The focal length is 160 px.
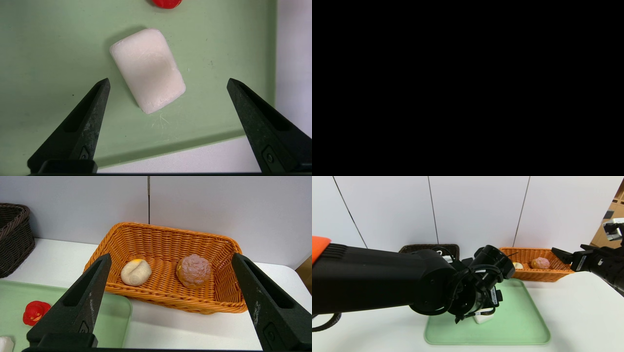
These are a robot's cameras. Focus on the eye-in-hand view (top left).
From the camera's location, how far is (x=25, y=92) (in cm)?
16.6

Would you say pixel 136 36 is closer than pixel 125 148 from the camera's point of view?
Yes

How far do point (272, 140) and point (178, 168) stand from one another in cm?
18.2

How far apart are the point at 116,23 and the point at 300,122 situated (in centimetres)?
36.8

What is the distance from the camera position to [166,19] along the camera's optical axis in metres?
0.21

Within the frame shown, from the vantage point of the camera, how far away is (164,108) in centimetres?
21.3

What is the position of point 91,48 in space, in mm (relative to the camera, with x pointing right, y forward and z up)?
(-73, 182, 44)

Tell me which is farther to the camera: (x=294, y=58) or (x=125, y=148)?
(x=294, y=58)

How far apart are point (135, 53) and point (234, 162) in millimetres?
236

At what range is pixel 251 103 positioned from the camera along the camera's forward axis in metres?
0.09

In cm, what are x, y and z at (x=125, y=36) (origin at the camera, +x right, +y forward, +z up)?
(-3.6, 19.2, 6.1)

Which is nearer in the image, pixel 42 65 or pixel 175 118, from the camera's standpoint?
pixel 42 65

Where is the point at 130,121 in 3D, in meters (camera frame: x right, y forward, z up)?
(-0.030, 0.201, -0.043)

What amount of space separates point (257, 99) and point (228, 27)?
0.18 meters

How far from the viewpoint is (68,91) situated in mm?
178

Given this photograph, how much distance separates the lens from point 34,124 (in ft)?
0.56

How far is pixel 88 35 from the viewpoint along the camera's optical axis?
0.18 m

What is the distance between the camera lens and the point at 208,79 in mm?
230

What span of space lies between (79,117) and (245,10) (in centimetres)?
27.7

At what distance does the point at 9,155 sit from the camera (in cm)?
16.7

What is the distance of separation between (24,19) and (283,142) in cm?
23.2
